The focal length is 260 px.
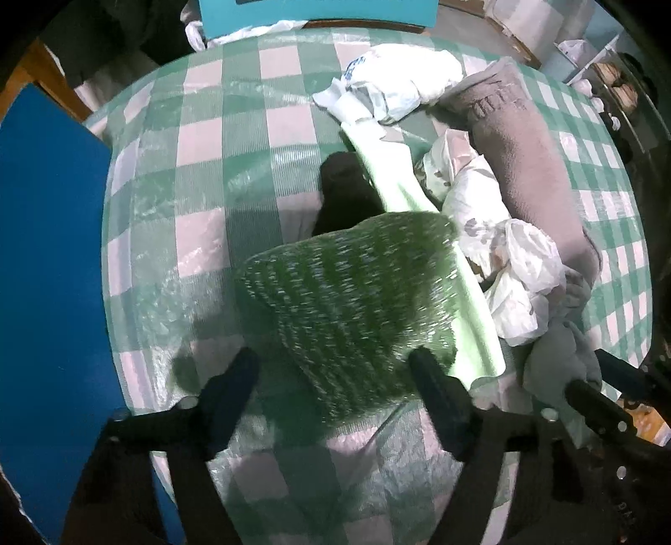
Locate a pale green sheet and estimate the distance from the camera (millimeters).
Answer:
(395, 175), 137 millimeters

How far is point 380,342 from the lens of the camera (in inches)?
3.70

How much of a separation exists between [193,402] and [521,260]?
0.147 meters

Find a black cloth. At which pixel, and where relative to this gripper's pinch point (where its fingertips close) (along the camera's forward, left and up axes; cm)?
[342,188], offset (-1.5, -0.4, 7.9)

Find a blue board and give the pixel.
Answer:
[45, 251]

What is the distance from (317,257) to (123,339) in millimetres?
130

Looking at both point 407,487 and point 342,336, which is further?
point 407,487

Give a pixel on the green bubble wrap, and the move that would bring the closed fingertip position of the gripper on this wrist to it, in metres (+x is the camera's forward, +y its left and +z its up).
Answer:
(357, 305), offset (-0.045, -0.008, 0.027)

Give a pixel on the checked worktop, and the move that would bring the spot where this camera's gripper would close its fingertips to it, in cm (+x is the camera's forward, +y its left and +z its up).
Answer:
(235, 167), offset (0.2, 5.8, 10.2)

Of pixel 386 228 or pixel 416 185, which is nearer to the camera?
pixel 386 228

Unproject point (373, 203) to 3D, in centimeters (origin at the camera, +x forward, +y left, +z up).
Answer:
(11.9, -1.9, 3.8)

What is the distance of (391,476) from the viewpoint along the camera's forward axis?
120 mm

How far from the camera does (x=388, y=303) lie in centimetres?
8.4

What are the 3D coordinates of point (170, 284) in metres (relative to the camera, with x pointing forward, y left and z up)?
(0.118, 0.088, -0.001)

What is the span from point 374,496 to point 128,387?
16.4 cm

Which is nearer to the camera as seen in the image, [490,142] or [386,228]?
[386,228]

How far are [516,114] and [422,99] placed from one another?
0.062 meters

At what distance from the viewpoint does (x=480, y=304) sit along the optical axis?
0.382 ft

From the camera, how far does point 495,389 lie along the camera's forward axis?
0.443ft

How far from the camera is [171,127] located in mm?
124

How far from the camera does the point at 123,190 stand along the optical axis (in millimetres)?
117

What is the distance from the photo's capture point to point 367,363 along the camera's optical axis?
10.1cm
